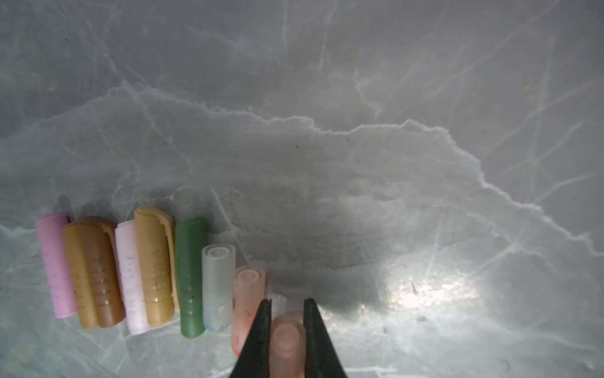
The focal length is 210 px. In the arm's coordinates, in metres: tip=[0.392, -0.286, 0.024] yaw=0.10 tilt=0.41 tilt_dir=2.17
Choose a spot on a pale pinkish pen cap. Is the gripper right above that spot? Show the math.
Pale pinkish pen cap: pixel (51, 223)
Where the gripper would land: (292, 299)
Gap right in the image ≈ -0.135 m
Gap up in the image ≈ 0.031 m
Image right, in the arm's axes = (cos(yaw), sin(yaw)) = (cos(0.10), sin(0.10)) = (0.995, 0.100)
Image up, in the arm's axes = (-sin(yaw), cos(yaw)) = (-0.100, 0.995)
Move = gap right × image right + gap up × image up = -0.135 × (0.995, 0.100) + 0.031 × (-0.100, 0.995) = (-0.137, 0.017) m
New position = tip + move = (0.392, -0.286) + (-0.137, 0.017) = (0.255, -0.269) m
Length of the move = √((-0.137)² + 0.017²) = 0.138 m
Lined up (within 0.02 m)? 0.138 ≥ 0.02, so no
